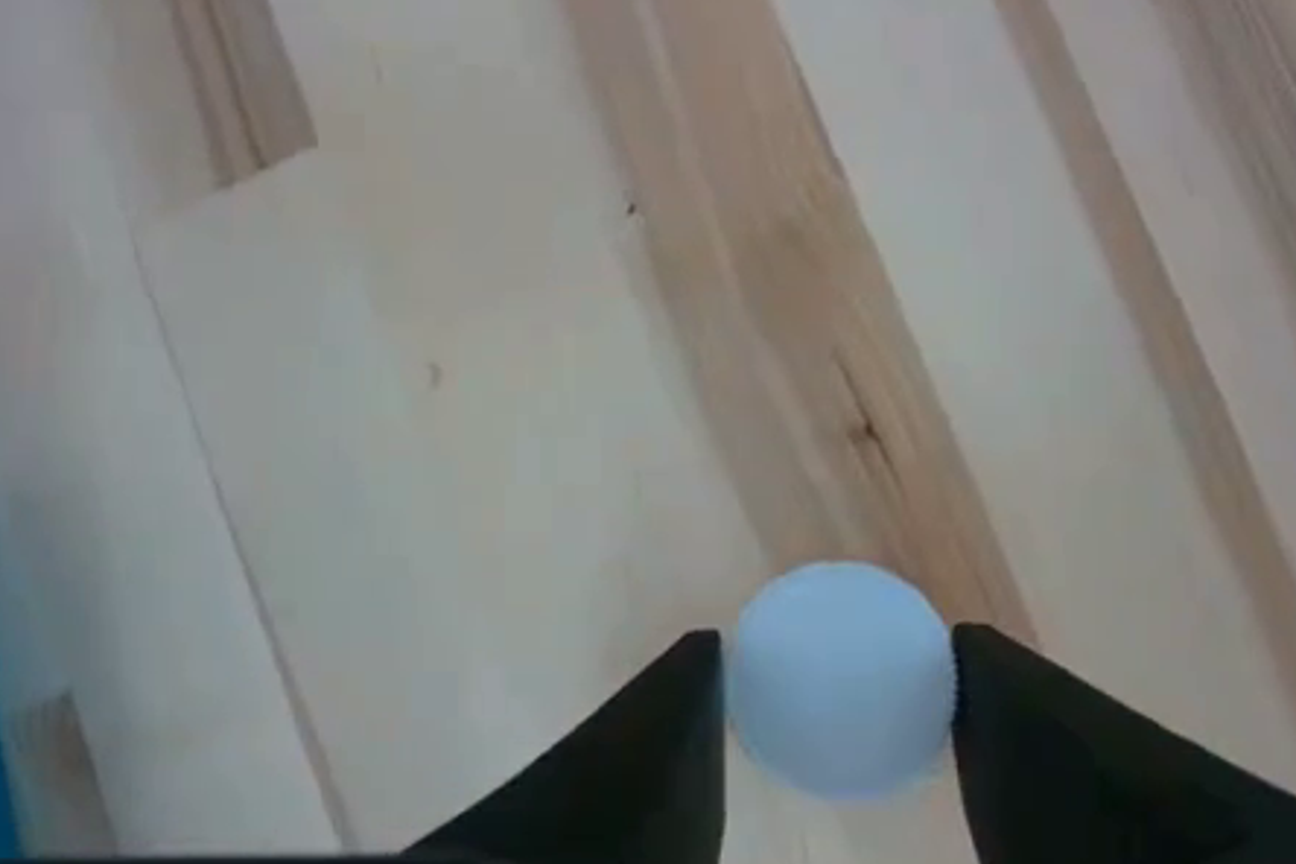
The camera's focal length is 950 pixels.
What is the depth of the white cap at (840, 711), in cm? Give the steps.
True size ≈ 2.5 cm
Endpoints: (840, 564), (840, 798)
Size in the image = 798 − 564 = 234 px
Distance from the camera = focal length × true size / size in the image = 950 × 2.5 / 234 = 10.1 cm
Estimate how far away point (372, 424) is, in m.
0.18
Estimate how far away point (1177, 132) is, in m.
0.16
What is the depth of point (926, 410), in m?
0.17
